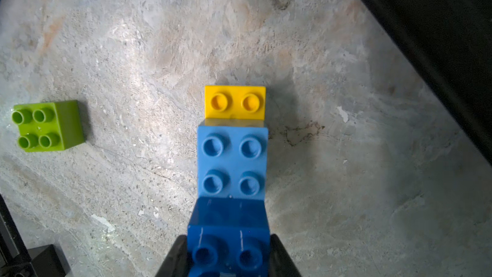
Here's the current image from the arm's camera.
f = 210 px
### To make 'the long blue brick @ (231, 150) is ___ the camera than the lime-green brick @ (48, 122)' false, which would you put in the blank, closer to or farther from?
farther from

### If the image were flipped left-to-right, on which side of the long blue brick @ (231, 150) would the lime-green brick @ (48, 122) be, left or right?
right

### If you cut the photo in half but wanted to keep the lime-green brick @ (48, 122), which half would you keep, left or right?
left

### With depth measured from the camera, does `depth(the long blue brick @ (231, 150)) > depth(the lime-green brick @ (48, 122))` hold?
no

